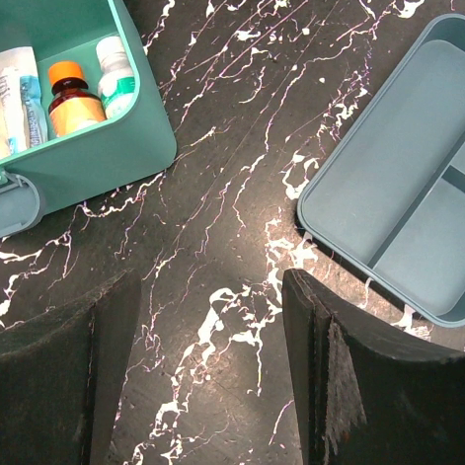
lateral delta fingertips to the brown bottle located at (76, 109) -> Left 11.1 cm
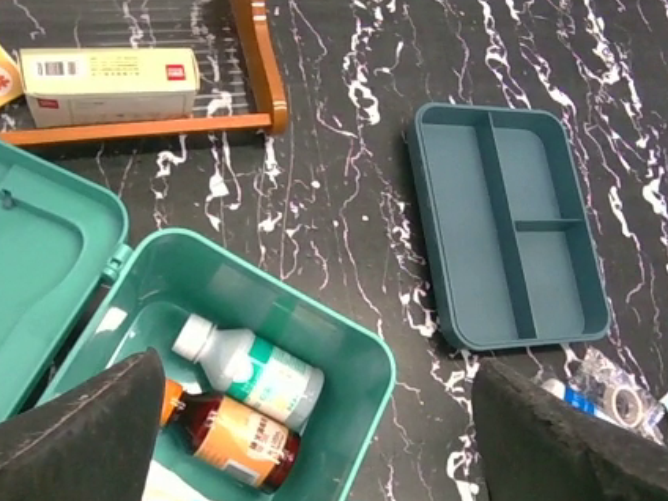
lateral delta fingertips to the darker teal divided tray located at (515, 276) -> Right 16.4 cm
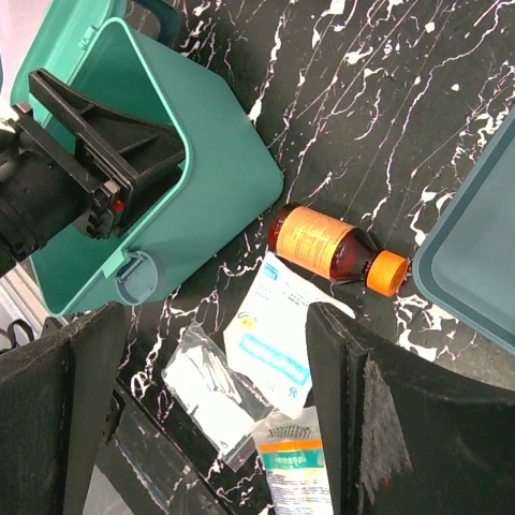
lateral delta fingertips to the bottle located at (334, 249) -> Right 7.6 cm
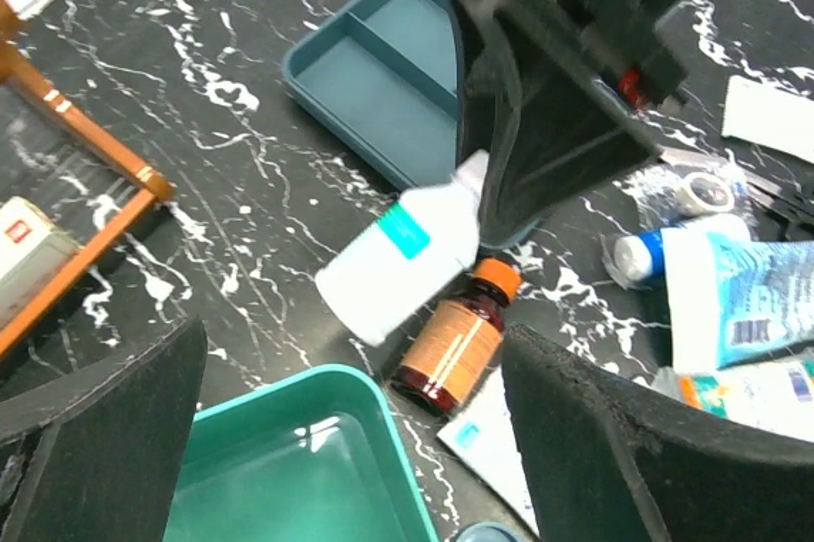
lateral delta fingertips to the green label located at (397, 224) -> Right 1.9 cm
